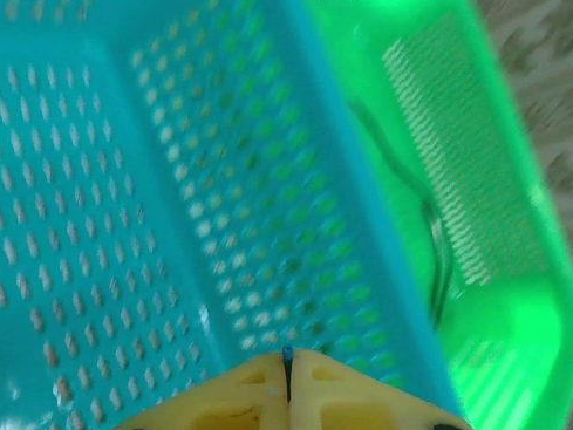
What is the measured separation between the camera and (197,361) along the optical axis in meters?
0.23

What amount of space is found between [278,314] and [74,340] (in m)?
0.09

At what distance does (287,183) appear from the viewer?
0.688 ft

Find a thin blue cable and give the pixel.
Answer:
(285, 353)

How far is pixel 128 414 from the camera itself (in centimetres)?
20.1

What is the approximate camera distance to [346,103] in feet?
0.65

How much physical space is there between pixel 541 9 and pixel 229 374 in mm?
533

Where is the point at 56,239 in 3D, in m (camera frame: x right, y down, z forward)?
(-0.101, 0.011, 0.198)

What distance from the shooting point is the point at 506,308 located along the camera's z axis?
41.3 cm

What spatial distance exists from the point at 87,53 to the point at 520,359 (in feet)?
1.21

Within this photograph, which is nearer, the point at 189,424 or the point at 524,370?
the point at 189,424

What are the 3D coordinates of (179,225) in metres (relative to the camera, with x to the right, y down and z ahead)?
(-0.056, 0.005, 0.238)

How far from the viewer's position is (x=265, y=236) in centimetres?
22.1

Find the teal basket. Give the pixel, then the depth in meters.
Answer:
[43, 198], 0.199 meters

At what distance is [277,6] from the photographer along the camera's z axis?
19.2cm

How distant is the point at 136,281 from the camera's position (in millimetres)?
219

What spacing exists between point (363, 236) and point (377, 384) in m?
0.12

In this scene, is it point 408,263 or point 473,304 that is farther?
point 473,304

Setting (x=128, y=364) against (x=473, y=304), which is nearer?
(x=128, y=364)
